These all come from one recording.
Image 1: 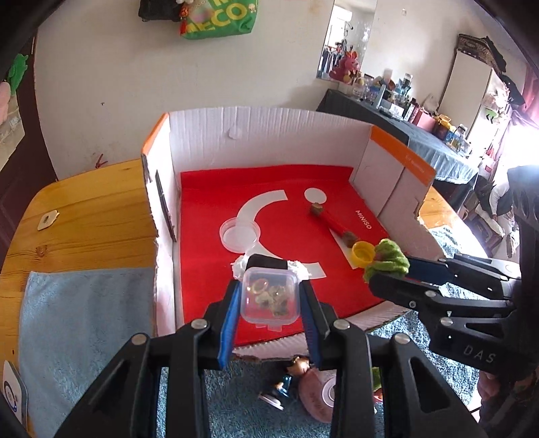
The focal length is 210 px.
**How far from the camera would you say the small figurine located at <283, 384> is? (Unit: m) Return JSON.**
{"result_m": 0.119}

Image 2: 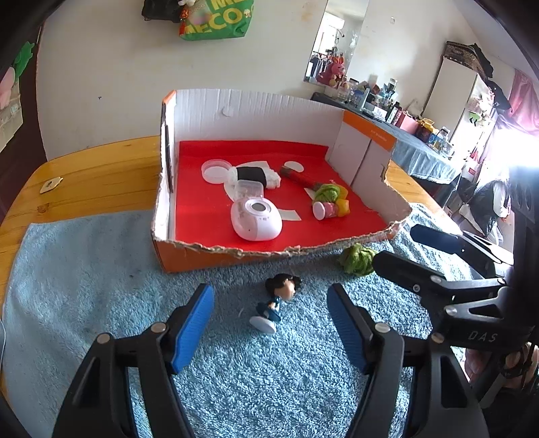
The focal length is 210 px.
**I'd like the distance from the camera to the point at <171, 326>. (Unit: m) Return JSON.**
{"result_m": 0.074}

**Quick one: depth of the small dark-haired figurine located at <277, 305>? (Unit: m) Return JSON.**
{"result_m": 0.150}

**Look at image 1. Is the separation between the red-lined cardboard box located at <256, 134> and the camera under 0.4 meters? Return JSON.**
{"result": true}

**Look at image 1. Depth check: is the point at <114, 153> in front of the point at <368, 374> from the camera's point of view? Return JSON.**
{"result": false}

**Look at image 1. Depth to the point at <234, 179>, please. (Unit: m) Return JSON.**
{"result_m": 0.263}

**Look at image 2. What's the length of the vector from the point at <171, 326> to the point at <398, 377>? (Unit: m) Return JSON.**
{"result_m": 0.088}

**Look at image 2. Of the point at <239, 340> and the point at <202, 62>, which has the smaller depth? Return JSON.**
{"result": "point at <239, 340>"}

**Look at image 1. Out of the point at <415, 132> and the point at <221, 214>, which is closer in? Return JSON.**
{"result": "point at <221, 214>"}

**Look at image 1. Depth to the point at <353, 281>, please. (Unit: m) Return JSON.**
{"result_m": 0.194}

